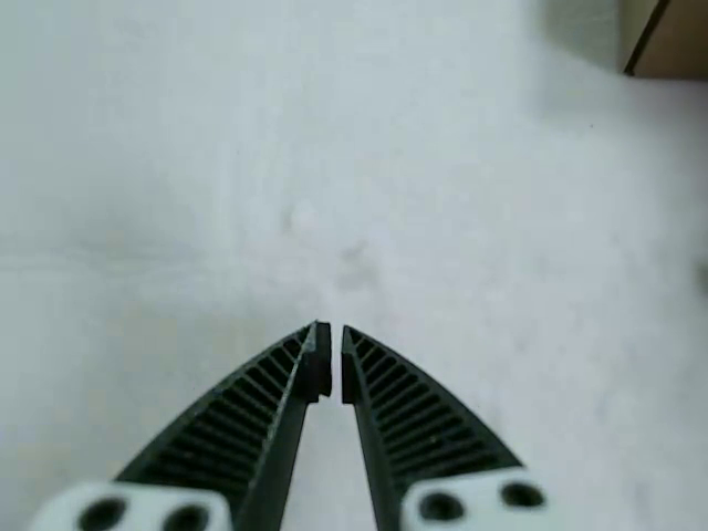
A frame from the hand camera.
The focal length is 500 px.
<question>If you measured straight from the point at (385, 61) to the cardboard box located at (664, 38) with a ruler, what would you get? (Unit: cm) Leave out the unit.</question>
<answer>10.2</answer>
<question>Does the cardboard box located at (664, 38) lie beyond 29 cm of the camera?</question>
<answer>No</answer>
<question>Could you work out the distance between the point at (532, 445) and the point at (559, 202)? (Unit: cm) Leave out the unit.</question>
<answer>8.3</answer>
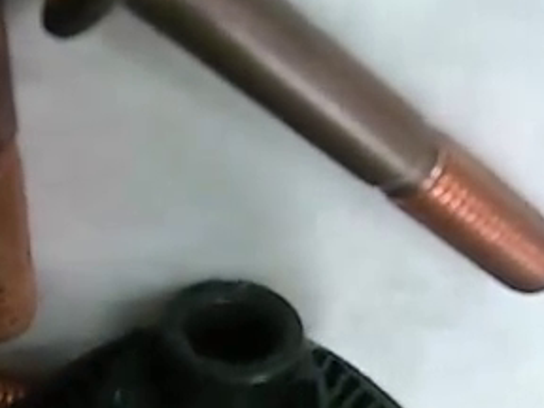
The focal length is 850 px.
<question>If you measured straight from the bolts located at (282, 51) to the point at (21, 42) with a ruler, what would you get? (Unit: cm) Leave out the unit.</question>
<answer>2.7</answer>
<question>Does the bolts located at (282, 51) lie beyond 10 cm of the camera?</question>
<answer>No</answer>
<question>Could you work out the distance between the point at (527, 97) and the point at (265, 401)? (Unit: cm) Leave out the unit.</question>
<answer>4.8</answer>
